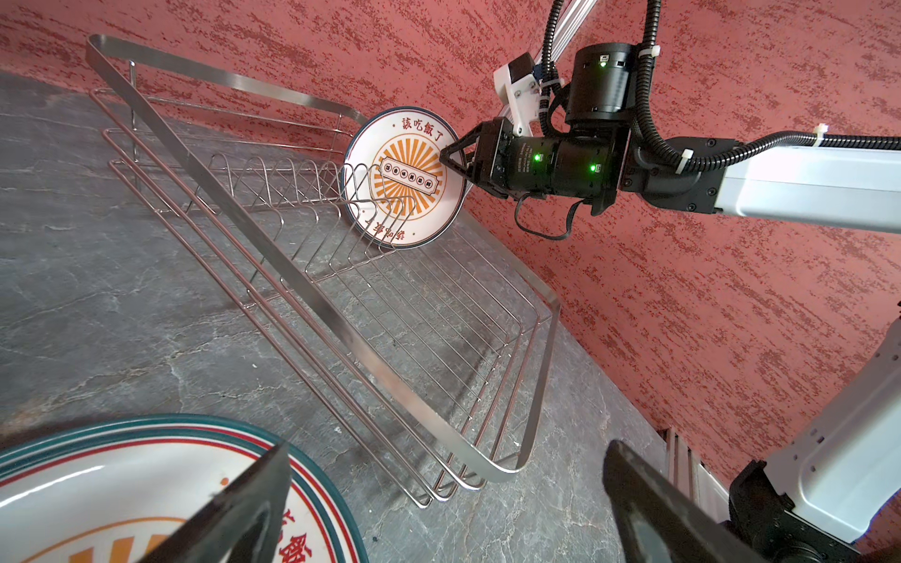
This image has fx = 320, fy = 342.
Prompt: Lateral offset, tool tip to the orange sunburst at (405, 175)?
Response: Left 5.3 cm

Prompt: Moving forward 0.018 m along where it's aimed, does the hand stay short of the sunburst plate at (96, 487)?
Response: Yes

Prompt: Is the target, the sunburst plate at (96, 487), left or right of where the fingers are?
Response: Left

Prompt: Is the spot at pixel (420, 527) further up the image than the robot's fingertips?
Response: No

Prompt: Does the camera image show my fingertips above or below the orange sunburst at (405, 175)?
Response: Below

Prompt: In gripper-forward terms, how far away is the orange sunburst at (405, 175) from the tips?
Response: 39.8 cm

